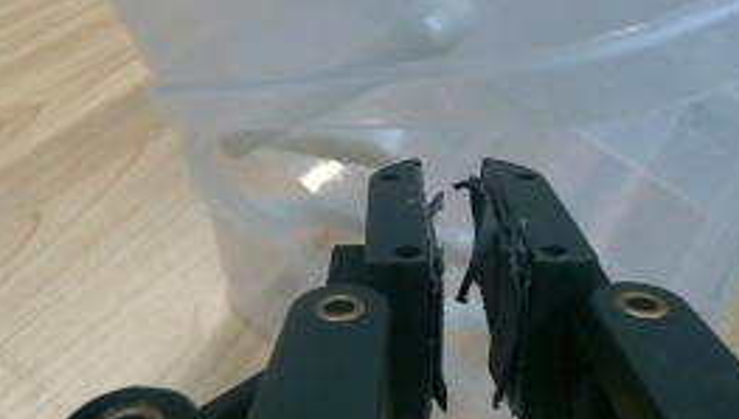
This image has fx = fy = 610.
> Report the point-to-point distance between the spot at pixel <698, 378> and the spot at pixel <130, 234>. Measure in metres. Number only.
0.290
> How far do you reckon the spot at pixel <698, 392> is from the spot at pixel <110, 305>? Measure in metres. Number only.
0.273
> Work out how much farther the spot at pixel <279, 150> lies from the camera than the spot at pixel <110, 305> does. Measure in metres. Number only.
0.061
